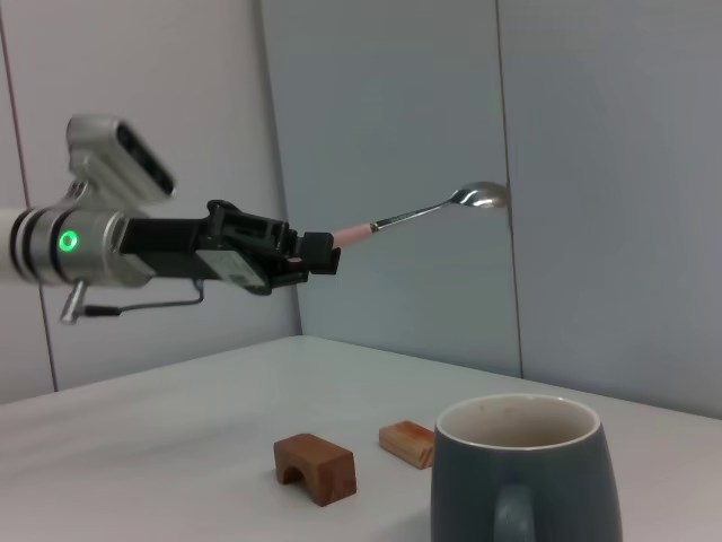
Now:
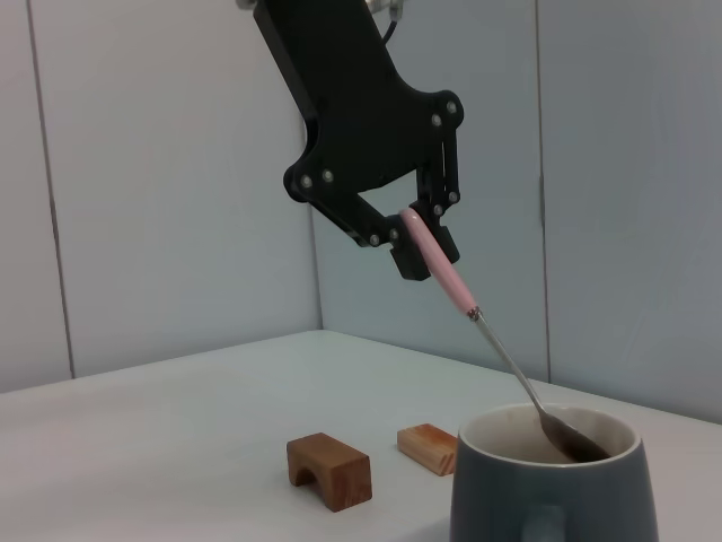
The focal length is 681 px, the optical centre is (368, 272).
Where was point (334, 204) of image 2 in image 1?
moved
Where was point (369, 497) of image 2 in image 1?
[354, 491]
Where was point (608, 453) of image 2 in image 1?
[572, 436]
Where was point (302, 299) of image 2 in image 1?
[281, 306]
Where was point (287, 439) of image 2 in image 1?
[273, 440]
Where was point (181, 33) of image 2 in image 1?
[153, 49]
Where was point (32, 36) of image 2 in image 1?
[6, 57]
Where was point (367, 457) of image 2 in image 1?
[351, 454]
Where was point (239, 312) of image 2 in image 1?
[219, 321]
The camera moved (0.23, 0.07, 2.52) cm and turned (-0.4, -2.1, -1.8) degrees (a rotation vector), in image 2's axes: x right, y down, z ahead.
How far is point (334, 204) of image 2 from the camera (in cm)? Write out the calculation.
Match in image 1: it moved, so can't triangulate
Estimated depth ≈ 29.2 cm
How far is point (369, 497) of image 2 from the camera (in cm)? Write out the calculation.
Match in image 1: (354, 491)
Lens distortion: small
Corrected for the turn = (354, 491) rotated by (0.4, 2.1, 1.8) degrees = (372, 486)
Disparity in y = 486 − 497 = -11 px
Pixels from centre = 486 − 272 = 214 px
Depth = (focal length × move down − pixels from centre × move ahead) / disparity = (681 × 0.07 − 214 × 2.52) / (-11) = (47.67 − 539.28) / (-11) = -491.61 / (-11) = 44.7 cm
